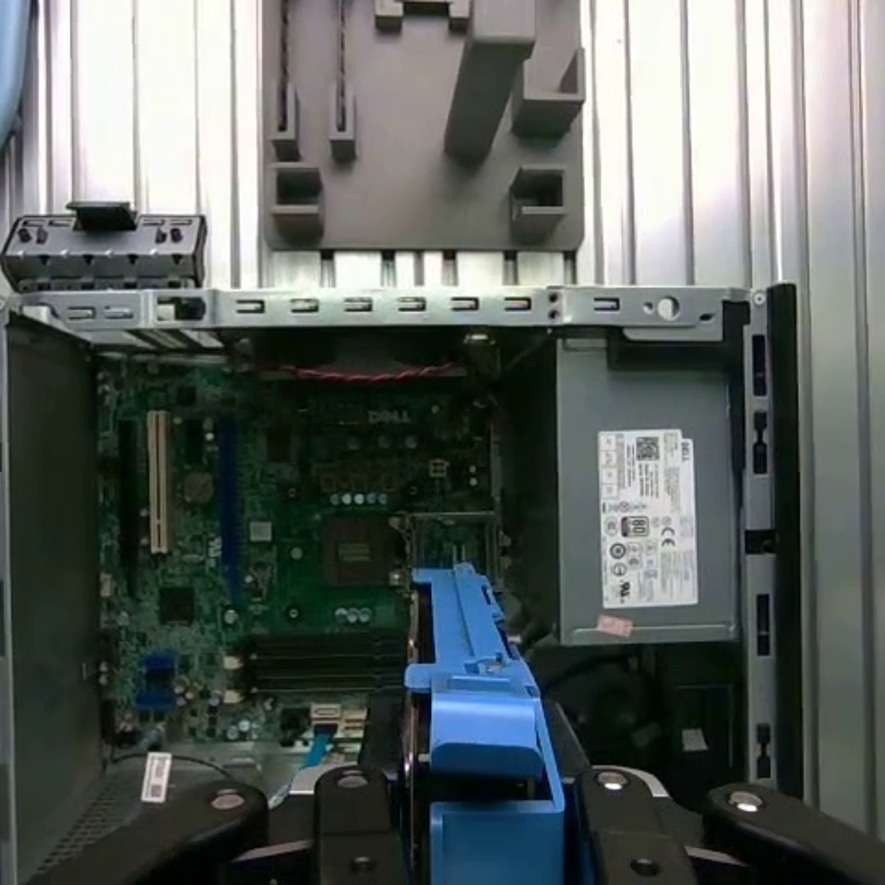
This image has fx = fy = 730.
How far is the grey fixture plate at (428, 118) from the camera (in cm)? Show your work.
Physical span ≈ 20.4 cm
Edges: (265, 124), (582, 126)
Span in pixels = √((582 - 265)² + (126 - 124)²) = 317 px
Distance from the camera = focal length · physical span / span in pixels = 730 · 20.4 / 317 = 47.0 cm
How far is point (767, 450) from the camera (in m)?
0.311
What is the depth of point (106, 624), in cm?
44.6
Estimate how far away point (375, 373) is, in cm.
30.8
